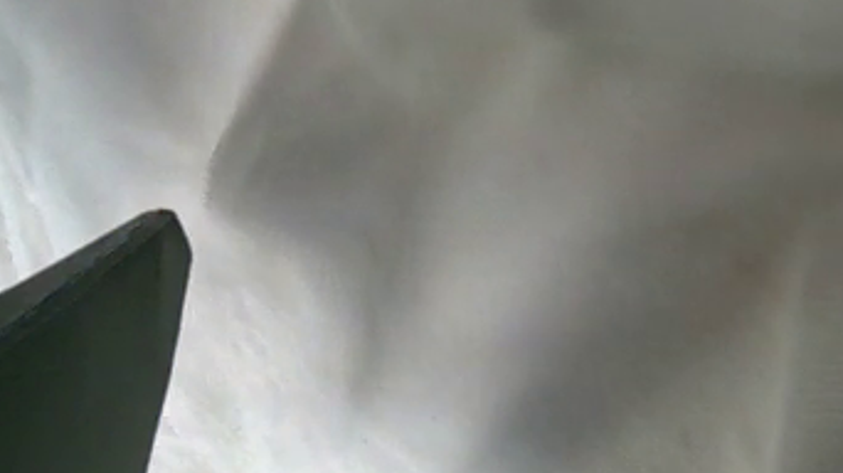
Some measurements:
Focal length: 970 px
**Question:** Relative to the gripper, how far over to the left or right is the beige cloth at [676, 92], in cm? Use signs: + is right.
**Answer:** +2.7

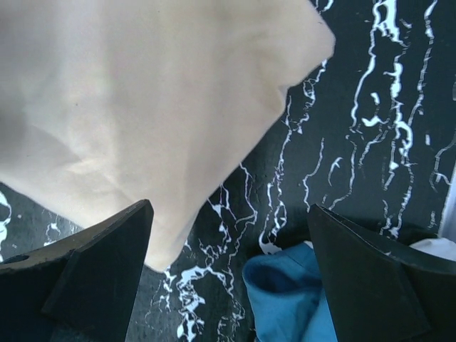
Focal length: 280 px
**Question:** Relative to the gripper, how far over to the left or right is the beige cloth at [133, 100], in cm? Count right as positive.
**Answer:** -6.5

